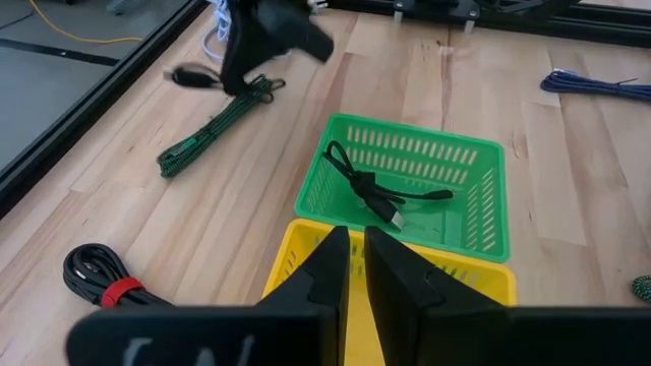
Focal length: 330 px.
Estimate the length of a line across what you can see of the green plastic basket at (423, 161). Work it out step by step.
Real span ≈ 14.9 cm
Opposite edges: (312, 161), (506, 205)
Span in the image = √((506 - 312)² + (205 - 161)²) = 199 px
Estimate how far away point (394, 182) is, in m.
0.322
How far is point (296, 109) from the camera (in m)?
0.387
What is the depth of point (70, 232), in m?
0.292
